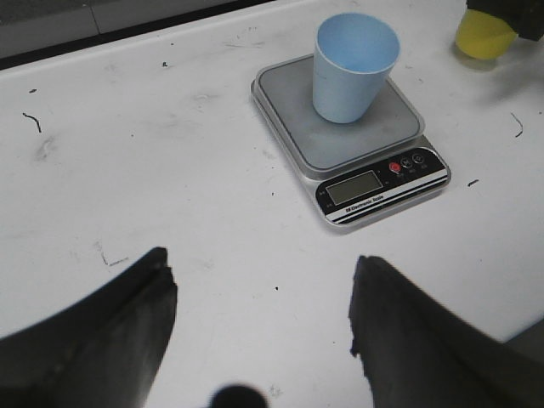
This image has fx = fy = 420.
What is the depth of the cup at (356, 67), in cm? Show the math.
Physical size ~ 6.6 cm
Opposite edges: (314, 66), (390, 69)
Size in the image = sqrt((390 - 314)**2 + (69 - 66)**2) = 76 px
Distance from the camera = focal length * physical size / size in the image = 420 * 6.6 / 76 = 36.5 cm
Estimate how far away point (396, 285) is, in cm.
9.5
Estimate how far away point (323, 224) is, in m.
0.406
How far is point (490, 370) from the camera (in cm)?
6.6
